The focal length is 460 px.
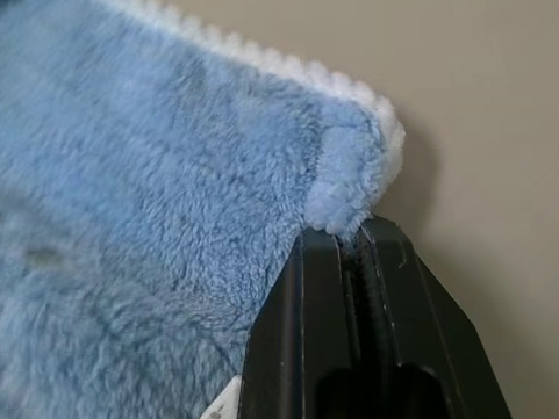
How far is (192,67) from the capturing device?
11.6 cm

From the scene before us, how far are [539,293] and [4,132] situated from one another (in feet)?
0.43

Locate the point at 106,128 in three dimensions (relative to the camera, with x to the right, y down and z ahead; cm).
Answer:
(-4.2, -2.0, 11.2)

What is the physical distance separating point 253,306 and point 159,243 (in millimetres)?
25

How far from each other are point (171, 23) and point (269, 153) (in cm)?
5.1

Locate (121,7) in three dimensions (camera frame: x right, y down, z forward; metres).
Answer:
(-0.044, -0.057, 0.129)

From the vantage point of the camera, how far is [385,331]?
0.210 feet

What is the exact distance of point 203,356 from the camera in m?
0.08

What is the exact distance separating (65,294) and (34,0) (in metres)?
0.09

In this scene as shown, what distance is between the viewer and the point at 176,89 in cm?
11.4

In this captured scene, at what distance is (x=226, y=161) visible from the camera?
105 millimetres

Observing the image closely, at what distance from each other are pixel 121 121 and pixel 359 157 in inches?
2.31

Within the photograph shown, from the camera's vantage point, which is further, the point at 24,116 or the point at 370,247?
the point at 24,116

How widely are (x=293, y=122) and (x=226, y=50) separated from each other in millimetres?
30

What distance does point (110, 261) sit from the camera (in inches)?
3.74

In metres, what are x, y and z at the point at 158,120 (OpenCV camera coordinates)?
(-0.029, -0.022, 0.111)

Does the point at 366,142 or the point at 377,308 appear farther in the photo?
the point at 366,142

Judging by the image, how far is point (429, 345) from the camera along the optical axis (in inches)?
2.40

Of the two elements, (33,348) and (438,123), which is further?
(438,123)

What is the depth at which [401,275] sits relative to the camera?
0.07 meters

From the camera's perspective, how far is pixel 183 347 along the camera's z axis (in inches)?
3.29
